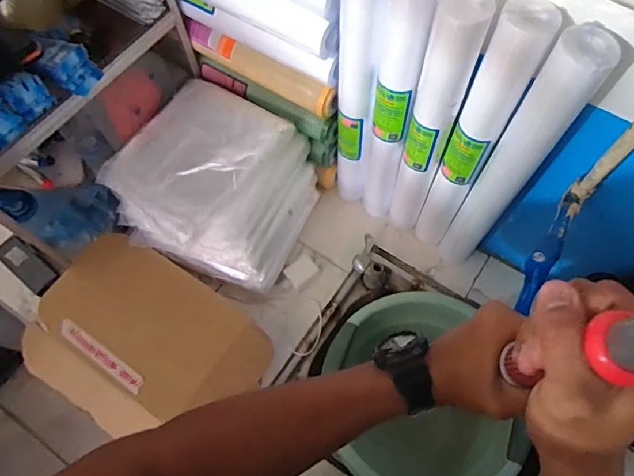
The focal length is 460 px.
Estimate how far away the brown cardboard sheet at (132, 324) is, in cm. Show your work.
Endpoints: (83, 250), (257, 388)
Real size ≈ 36.2 cm
Size in pixels = sqrt((257 - 83)^2 + (388 - 250)^2) = 222 px
Distance from the camera = focal length * real size / size in pixels = 460 * 36.2 / 222 = 75.0 cm
